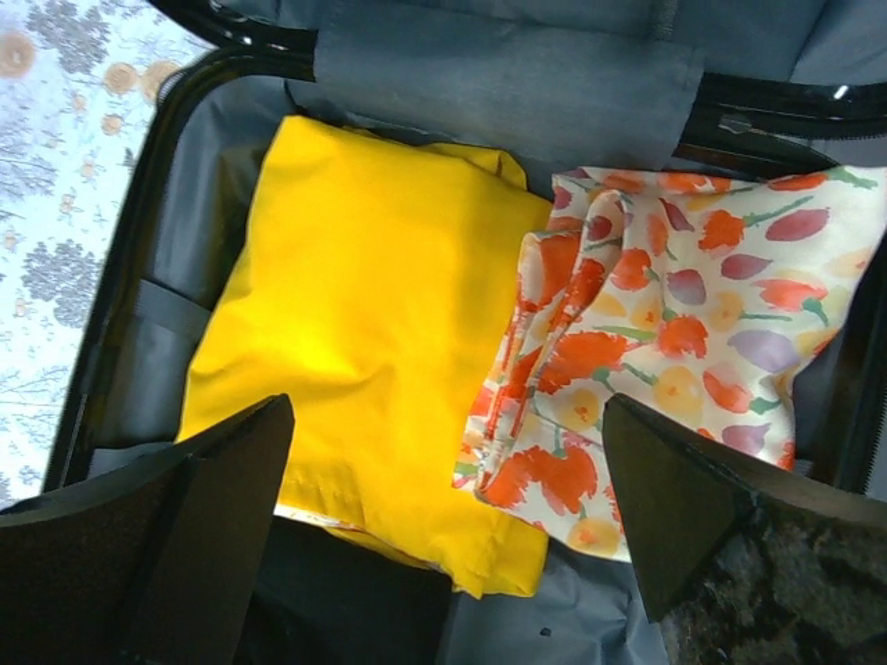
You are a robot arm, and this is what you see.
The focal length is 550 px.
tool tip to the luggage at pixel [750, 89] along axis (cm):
19.1
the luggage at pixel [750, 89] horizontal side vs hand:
right
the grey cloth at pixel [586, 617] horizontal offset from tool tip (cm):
9.5 to the right
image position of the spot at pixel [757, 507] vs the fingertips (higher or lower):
lower
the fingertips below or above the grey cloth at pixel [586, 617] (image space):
above
